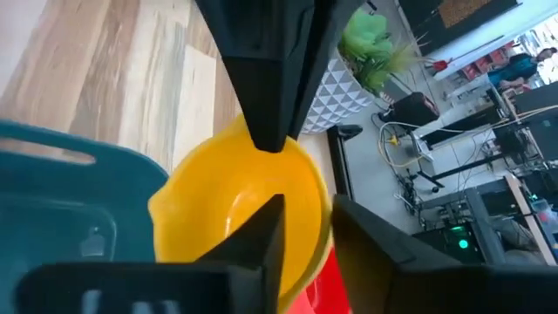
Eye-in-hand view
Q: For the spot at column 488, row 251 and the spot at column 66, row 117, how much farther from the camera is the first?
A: 1.71 metres
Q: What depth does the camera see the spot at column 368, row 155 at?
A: 2.35 metres
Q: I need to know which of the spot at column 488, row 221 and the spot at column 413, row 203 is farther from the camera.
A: the spot at column 413, row 203
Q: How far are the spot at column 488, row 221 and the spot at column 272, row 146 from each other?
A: 2.50 metres
